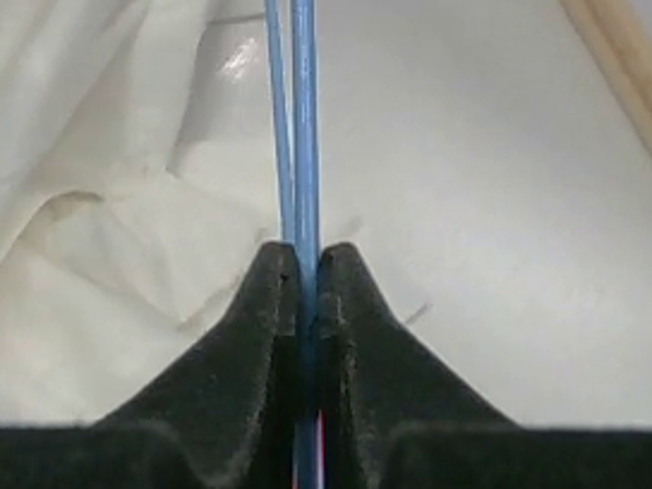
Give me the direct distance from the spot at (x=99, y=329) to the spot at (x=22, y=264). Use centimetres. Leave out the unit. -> 5.2
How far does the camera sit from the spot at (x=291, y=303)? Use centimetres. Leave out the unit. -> 11.7
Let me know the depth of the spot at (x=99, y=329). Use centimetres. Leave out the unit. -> 47.8
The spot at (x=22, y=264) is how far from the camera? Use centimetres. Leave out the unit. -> 48.0
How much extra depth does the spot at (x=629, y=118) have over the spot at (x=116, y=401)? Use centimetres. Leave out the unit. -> 14.3
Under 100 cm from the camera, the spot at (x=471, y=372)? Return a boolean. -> true
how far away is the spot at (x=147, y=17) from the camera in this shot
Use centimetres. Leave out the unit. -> 53.2
